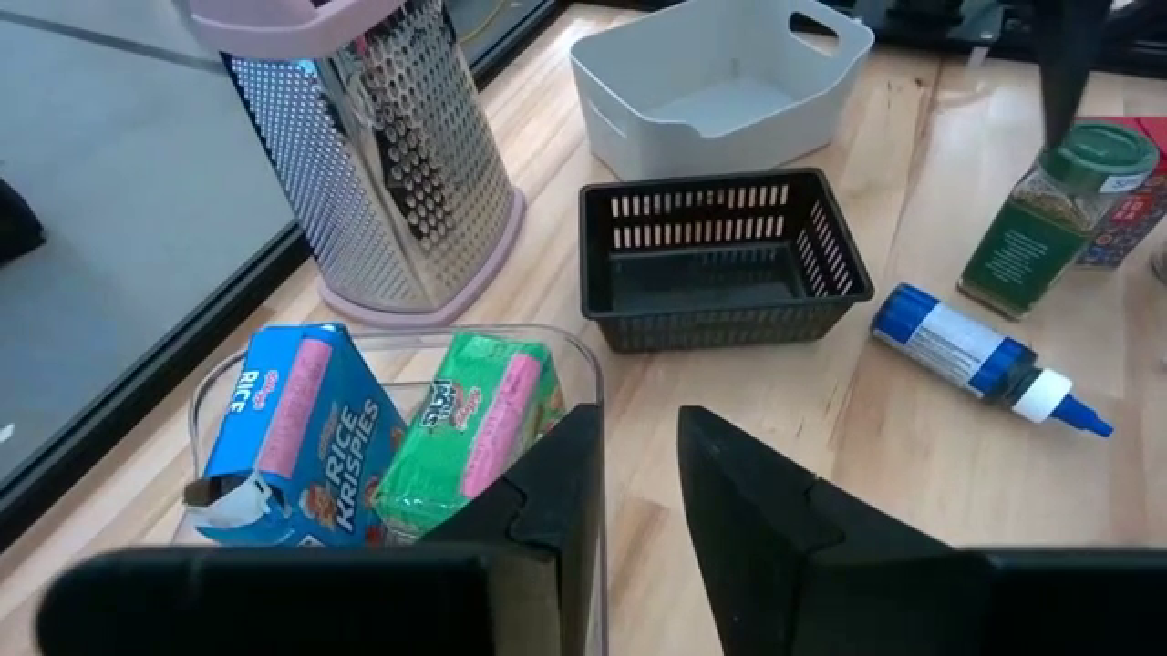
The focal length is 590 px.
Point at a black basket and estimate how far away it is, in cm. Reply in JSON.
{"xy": [722, 263], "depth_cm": 40.3}
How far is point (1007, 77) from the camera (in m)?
0.514
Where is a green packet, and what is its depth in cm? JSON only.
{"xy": [493, 407], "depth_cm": 20.0}
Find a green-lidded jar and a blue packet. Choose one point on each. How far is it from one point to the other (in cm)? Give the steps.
Green-lidded jar: at (1084, 174), depth ≈ 28.1 cm
Blue packet: at (314, 427), depth ≈ 21.0 cm
Difference in the image plane ≈ 35.4 cm
Depth difference = 28.1 - 21.0 = 7.1 cm
Total distance = sqrt(difference in the image plane^2 + depth difference^2) = sqrt(35.4^2 + 7.1^2) = 36.1 cm
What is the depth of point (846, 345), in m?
0.356
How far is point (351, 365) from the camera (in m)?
0.238
